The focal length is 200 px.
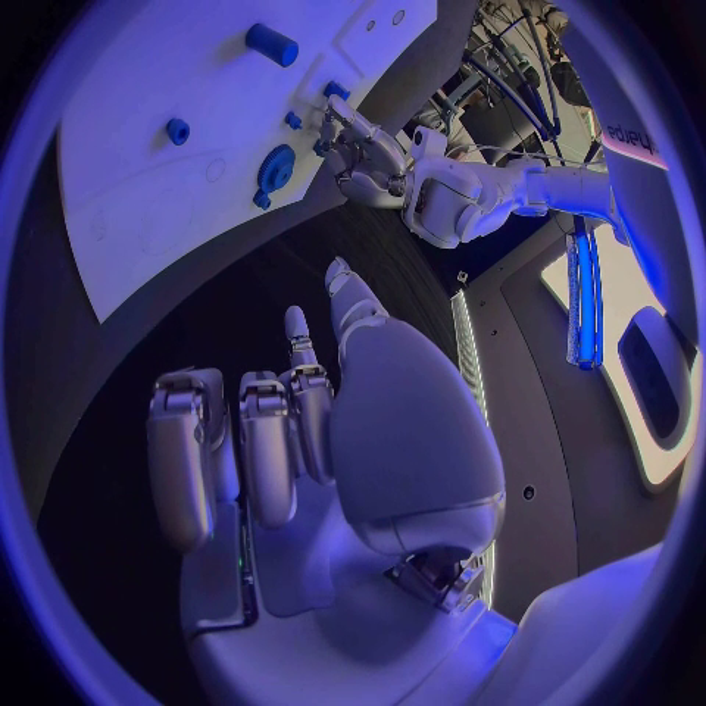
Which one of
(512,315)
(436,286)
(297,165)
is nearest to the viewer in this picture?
(297,165)

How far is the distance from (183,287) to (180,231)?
0.348ft

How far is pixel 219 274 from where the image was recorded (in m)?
0.303

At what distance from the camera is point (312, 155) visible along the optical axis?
272 mm

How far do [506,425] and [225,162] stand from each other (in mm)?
1690

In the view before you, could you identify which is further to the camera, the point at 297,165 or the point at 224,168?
the point at 297,165

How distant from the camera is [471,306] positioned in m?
2.129

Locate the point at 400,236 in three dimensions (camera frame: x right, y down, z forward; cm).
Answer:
(62.4, -108.9, 211.0)

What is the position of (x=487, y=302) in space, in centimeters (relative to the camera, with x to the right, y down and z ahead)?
(162.1, -46.8, 192.6)

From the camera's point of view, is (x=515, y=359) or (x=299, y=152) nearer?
(x=299, y=152)

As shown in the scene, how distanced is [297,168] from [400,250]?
1.893 metres

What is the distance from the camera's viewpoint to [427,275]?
2.200 m

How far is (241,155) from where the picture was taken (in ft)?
0.507

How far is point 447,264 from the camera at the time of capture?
7.807 ft

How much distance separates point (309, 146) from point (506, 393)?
67.40 inches

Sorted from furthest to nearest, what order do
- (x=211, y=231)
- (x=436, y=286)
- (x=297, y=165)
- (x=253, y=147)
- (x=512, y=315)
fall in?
(x=436, y=286) → (x=512, y=315) → (x=297, y=165) → (x=211, y=231) → (x=253, y=147)

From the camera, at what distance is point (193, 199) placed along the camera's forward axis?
13.9 cm

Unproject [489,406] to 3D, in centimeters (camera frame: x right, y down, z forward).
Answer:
(112.4, 34.2, 131.4)

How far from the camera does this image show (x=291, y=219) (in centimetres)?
43.0

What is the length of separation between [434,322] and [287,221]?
1.766m

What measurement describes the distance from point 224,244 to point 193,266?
0.202ft

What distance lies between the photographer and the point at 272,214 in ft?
1.104

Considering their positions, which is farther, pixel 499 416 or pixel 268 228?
pixel 499 416
